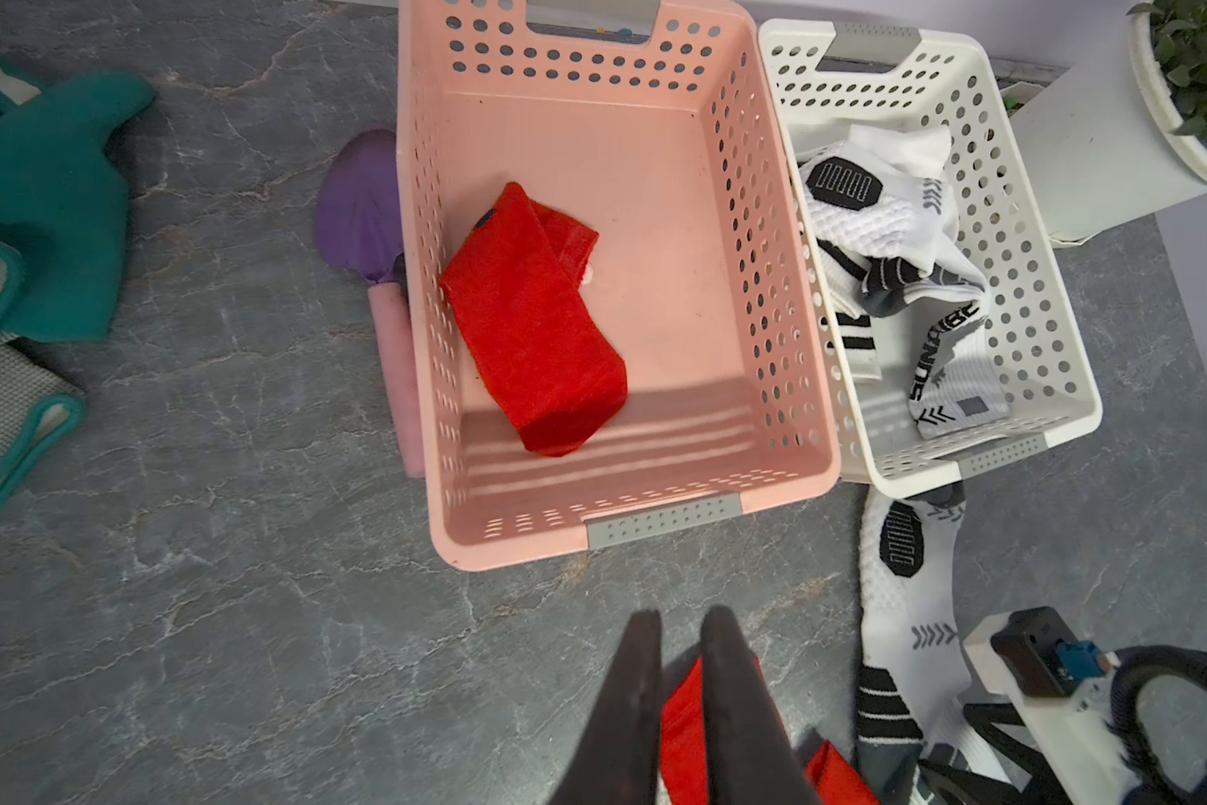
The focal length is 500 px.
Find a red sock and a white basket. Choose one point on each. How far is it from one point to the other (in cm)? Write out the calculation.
Red sock: at (551, 366), depth ≈ 29.6 cm
White basket: at (937, 84), depth ≈ 41.5 cm
Gap across the image ≈ 36.8 cm
Depth gap = 41.5 - 29.6 = 11.9 cm
Straight-line distance = sqrt(gap across the image^2 + depth gap^2) = sqrt(36.8^2 + 11.9^2) = 38.7 cm
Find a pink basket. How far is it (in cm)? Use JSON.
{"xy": [633, 133], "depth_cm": 37.2}
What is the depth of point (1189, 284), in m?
0.54
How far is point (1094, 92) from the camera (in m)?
0.39
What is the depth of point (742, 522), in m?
0.34
